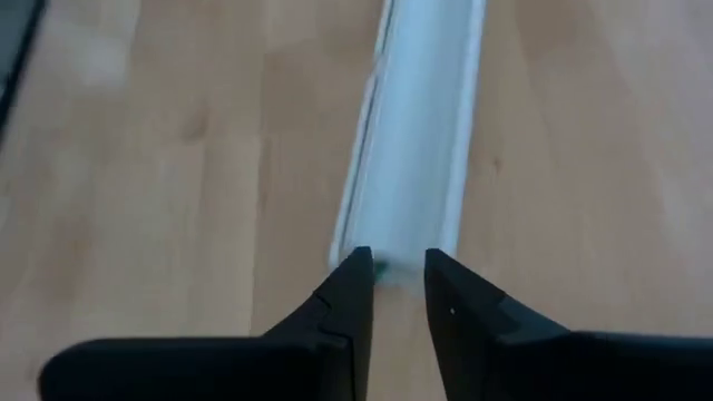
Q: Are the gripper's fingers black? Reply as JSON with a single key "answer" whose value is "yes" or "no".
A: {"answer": "yes"}
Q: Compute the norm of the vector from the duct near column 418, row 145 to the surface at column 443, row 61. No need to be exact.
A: 6 centimeters
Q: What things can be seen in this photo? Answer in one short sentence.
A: A long pale channel-like strip, two black gripper fingers and part of a dark object at the upper left edge are in view.
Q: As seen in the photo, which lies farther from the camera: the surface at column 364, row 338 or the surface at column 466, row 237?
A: The surface at column 466, row 237
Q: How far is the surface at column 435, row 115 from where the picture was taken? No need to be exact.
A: 20 centimeters
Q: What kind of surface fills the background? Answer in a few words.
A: A light wood-look surface
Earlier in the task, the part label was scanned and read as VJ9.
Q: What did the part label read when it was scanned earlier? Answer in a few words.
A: VJ9
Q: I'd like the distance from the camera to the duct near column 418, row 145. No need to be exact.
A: 20 centimeters
